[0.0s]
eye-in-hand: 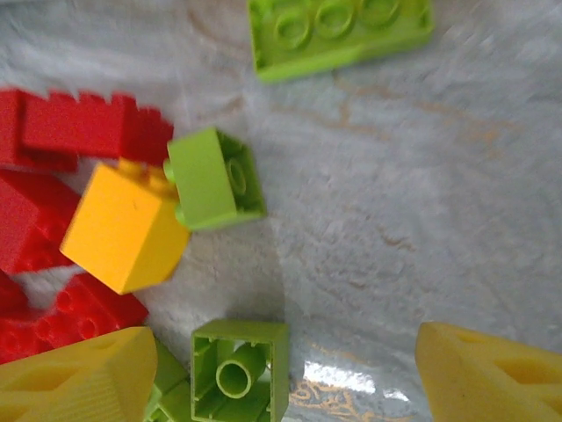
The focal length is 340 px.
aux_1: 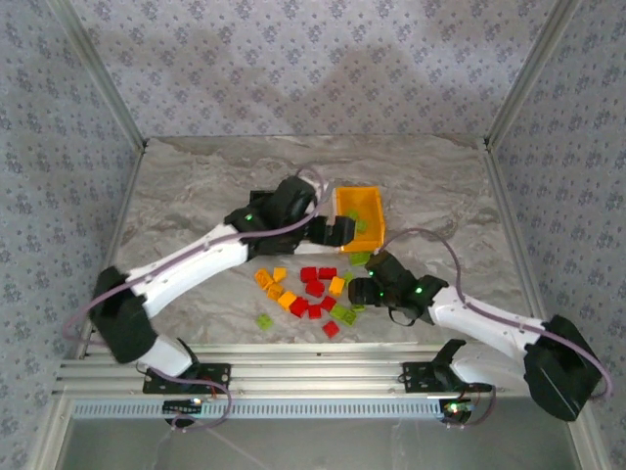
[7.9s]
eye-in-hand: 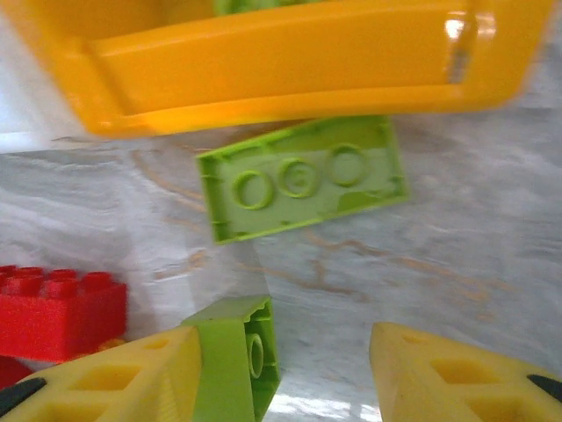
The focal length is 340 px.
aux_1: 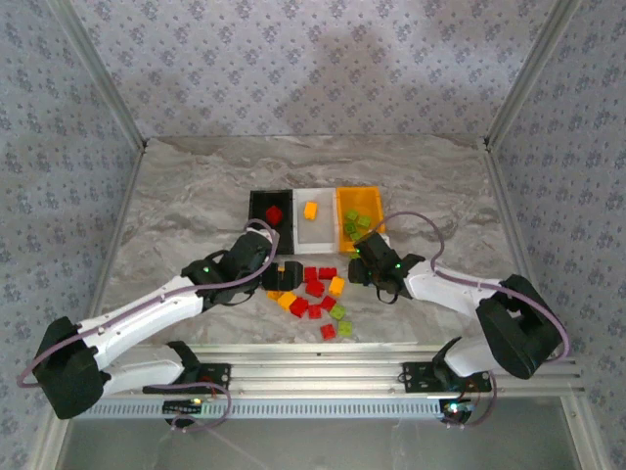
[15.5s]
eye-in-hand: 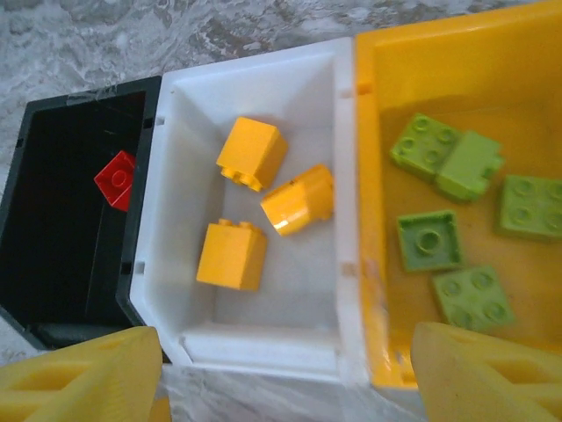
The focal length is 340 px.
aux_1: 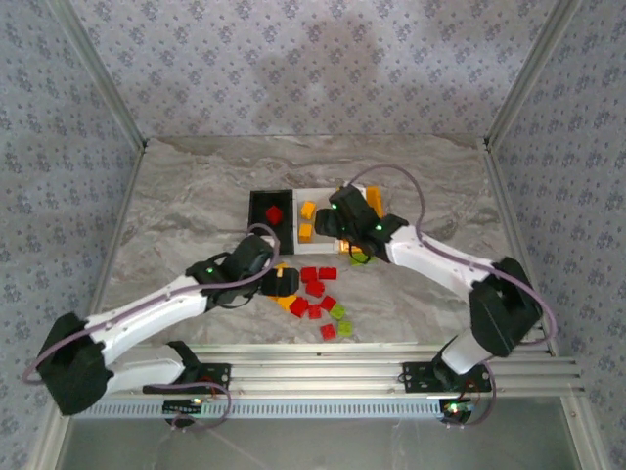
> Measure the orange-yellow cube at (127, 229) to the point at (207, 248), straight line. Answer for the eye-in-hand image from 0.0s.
Roughly 3.6 cm.
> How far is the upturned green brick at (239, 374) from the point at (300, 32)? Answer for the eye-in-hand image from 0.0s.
I'd say 13.1 cm.
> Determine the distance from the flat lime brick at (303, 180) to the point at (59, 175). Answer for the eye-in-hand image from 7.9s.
Estimated: 10.7 cm.
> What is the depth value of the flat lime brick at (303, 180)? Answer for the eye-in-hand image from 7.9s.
Around 11.2 cm.
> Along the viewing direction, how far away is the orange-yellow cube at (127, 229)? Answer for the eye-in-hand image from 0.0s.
About 12.2 cm.
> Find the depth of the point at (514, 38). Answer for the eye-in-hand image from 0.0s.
I'd say 11.8 cm.
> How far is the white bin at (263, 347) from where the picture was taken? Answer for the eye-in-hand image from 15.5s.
I'd estimate 19.0 cm.
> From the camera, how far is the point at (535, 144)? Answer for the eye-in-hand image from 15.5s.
The point at (535, 144) sits about 20.9 cm away.
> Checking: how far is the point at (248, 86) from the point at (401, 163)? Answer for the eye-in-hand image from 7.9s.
Looks like 5.8 cm.
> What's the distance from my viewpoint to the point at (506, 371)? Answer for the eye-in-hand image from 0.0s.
7.0 cm.
